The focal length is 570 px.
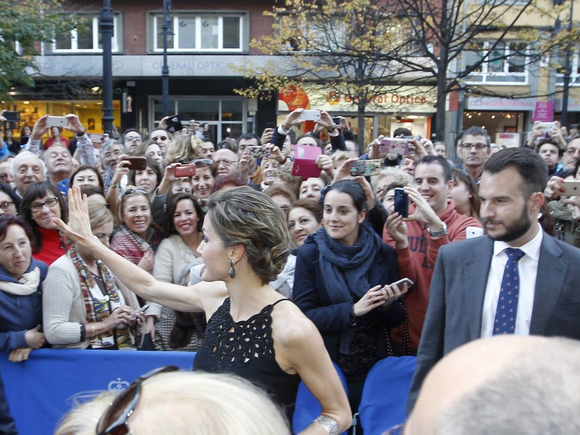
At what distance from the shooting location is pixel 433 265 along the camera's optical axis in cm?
424

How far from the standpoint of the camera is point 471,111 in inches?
1005

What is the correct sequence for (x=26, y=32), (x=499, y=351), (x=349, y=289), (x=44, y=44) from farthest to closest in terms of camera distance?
(x=44, y=44) → (x=26, y=32) → (x=349, y=289) → (x=499, y=351)

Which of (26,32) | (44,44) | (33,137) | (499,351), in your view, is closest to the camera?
(499,351)

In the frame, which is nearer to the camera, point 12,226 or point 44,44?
point 12,226

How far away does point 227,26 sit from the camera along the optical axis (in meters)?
24.8

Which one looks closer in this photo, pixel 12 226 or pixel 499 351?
pixel 499 351

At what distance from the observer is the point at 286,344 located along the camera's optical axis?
237 centimetres

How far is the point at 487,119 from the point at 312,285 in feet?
80.5

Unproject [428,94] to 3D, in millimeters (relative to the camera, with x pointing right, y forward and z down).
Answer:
(4608, 18604, -4093)

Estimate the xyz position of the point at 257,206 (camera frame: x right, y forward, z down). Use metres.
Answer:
(-0.15, 2.62, -0.05)

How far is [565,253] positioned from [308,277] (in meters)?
1.66

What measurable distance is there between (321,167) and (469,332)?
10.1 feet

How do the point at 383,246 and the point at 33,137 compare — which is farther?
the point at 33,137

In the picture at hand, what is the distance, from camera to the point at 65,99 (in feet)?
79.6

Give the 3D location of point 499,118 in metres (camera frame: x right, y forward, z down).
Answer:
(9.74, 26.05, -4.60)

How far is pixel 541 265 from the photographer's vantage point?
8.96ft

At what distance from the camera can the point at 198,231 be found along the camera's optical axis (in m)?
4.94

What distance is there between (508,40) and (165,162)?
1236cm

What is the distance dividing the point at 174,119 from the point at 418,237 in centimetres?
569

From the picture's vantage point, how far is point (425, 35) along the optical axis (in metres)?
11.4

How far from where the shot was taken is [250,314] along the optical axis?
2546 mm

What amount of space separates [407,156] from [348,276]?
330 cm
